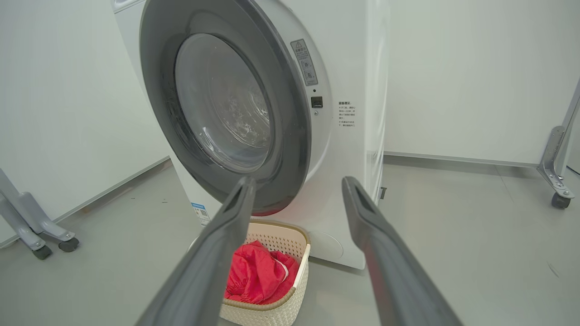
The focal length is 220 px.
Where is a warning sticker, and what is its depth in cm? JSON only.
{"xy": [299, 44], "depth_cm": 41.0}
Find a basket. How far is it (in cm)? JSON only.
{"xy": [281, 237], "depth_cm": 67.5}
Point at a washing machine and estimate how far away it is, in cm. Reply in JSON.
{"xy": [264, 68], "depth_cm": 35.0}
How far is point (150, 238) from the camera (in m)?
0.956
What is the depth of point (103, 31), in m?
1.164
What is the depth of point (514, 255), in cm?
63.8
